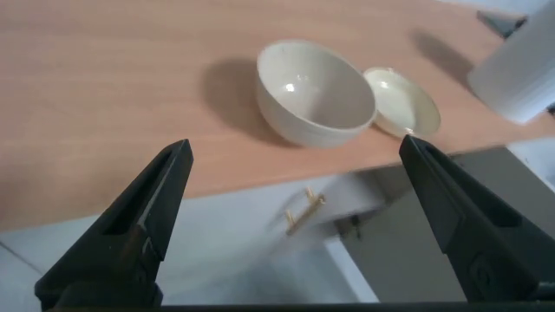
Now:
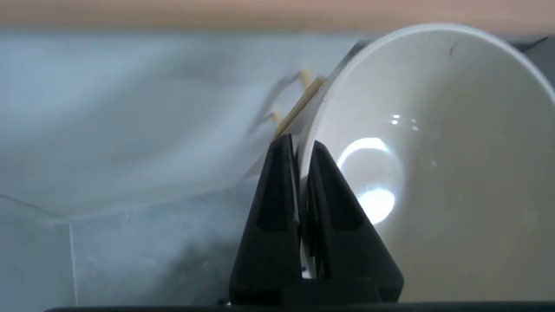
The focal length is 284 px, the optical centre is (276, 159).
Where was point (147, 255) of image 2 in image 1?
out of view
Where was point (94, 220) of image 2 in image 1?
out of view
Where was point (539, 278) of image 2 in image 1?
out of view
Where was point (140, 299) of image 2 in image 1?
out of view
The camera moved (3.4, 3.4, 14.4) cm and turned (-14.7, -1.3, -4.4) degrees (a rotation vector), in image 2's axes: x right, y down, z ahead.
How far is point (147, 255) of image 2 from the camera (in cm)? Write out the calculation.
Match in image 1: out of view, so can't triangulate
Estimated depth ≈ 75.2 cm
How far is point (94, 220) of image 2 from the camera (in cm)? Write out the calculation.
Match in image 1: out of view, so can't triangulate
Estimated depth ≈ 73.3 cm
